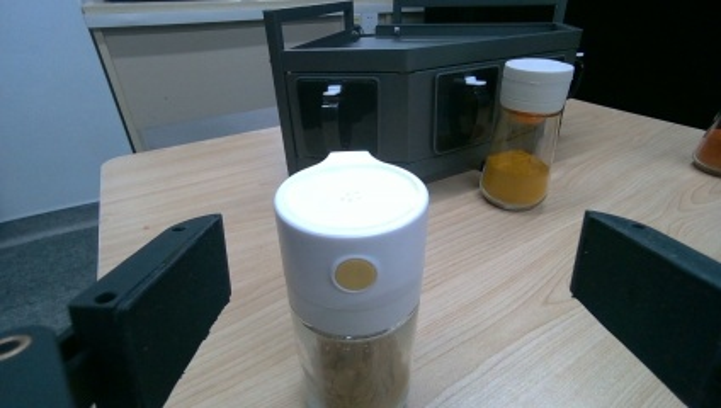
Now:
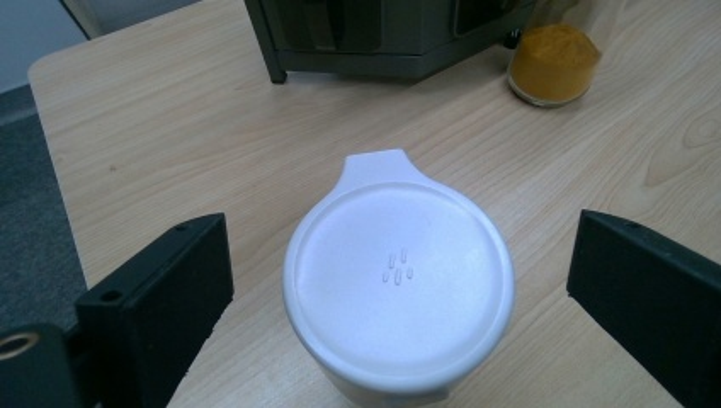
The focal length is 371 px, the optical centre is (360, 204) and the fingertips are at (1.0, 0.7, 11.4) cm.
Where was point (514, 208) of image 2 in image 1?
[482, 276]
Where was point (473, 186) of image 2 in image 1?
[448, 259]
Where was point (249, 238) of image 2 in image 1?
[248, 282]
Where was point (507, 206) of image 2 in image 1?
[476, 275]
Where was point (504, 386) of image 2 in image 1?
out of view
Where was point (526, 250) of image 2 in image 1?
[491, 308]
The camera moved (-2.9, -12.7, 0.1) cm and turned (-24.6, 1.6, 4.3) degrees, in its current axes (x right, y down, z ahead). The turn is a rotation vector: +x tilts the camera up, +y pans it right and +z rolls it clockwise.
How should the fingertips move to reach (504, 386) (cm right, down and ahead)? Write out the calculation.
In image 1: out of view, so can't triangulate
Estimated depth ≈ 25.4 cm
Right of the camera = (x - centre x) * depth / focal length = (504 - 360) * 25.4 / 371 = 9.9 cm
Down from the camera = (y - centre y) * depth / focal length = (386 - 204) * 25.4 / 371 = 12.5 cm
Offset = (right, down, depth) - fingertips = (9.9, 12.5, 25.4) - (1.0, 0.7, 11.4) = (8.9, 11.8, 14.0) cm
If I closed now, would that point be between the fingertips? no
